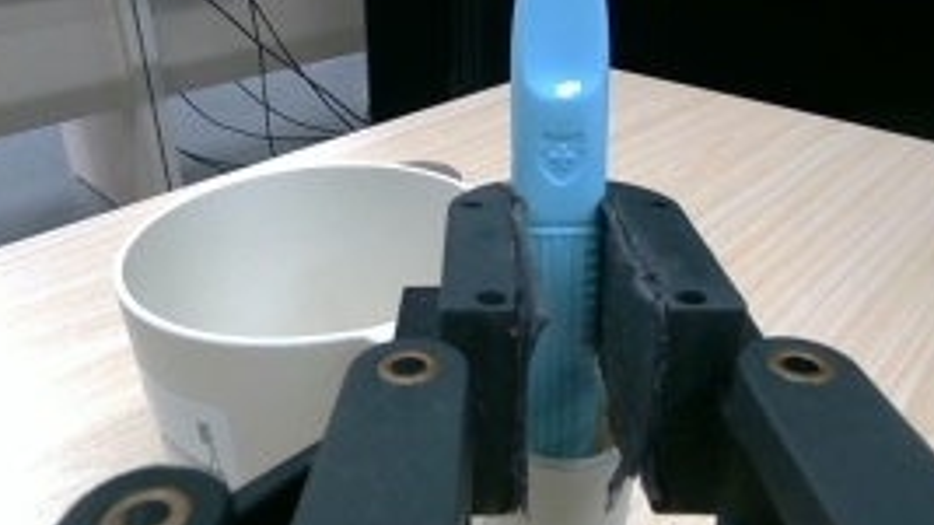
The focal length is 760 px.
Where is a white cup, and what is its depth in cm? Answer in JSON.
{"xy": [267, 271], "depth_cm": 18.7}
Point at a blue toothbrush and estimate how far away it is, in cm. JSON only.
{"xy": [561, 19], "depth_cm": 9.5}
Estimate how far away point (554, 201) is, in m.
0.100
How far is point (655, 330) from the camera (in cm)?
7.6
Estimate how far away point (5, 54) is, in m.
1.322
